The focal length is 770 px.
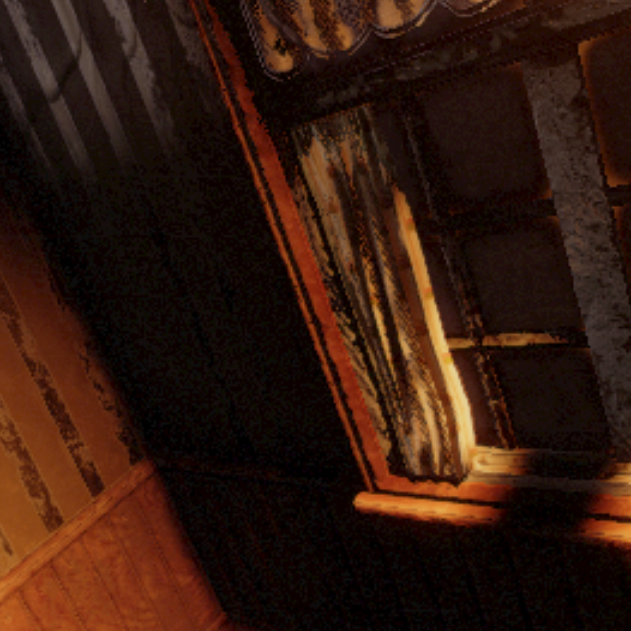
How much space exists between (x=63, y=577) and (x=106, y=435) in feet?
1.85

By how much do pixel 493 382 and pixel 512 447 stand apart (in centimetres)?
20

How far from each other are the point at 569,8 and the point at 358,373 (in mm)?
1088

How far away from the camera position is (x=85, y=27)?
2289mm

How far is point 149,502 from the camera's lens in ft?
10.1

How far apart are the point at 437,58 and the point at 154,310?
56.0 inches

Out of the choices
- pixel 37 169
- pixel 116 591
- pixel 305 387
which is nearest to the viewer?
pixel 305 387

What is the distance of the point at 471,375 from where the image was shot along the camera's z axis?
7054 mm

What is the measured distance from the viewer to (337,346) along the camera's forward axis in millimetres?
2219

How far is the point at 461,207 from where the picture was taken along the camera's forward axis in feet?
35.7

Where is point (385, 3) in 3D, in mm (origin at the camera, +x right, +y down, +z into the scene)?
(136, -662, 1698)

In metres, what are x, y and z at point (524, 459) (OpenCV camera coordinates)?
(0.54, 0.39, 2.13)

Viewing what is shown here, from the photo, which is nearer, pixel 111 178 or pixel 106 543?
pixel 111 178

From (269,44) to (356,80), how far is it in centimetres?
24

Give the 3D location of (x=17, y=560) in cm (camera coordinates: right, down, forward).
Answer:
(-109, 89, 264)

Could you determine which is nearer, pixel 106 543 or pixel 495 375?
pixel 495 375

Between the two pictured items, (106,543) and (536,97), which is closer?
(536,97)

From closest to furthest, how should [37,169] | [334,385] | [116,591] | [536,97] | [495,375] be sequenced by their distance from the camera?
[536,97] < [495,375] < [334,385] < [37,169] < [116,591]

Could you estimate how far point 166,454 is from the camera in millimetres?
3101

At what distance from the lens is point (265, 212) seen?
212cm

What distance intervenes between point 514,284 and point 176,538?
643 centimetres

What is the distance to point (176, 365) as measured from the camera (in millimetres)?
2804

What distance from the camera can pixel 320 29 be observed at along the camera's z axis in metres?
1.81
